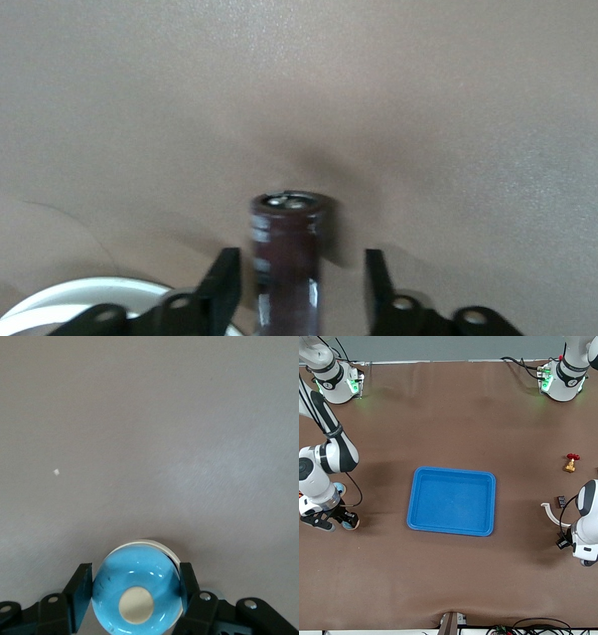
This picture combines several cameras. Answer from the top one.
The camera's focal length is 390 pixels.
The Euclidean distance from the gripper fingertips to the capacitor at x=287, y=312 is 1.7 cm.
